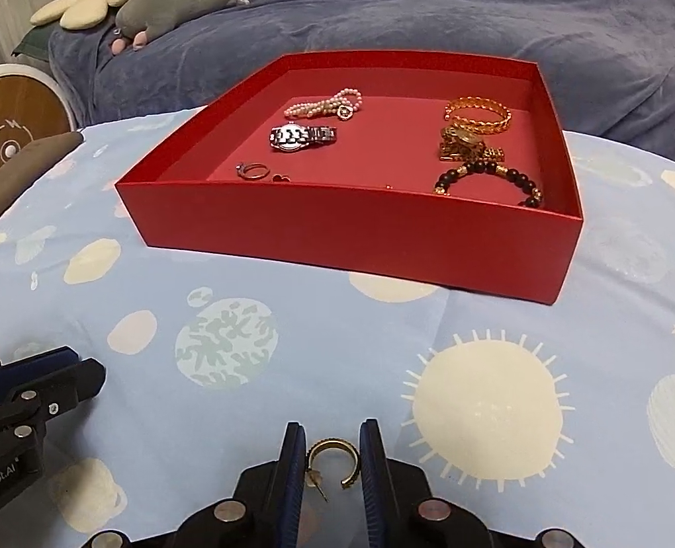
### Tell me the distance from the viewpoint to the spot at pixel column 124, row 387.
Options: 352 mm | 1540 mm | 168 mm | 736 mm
168 mm

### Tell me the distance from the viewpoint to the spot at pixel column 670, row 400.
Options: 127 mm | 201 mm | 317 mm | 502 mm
127 mm

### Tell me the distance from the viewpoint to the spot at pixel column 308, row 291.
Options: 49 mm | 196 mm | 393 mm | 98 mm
196 mm

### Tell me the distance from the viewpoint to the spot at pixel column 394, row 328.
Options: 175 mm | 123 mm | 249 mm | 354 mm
175 mm

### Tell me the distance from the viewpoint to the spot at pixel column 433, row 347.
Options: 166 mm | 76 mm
166 mm

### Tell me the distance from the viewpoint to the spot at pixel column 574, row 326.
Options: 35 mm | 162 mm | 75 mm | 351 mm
162 mm

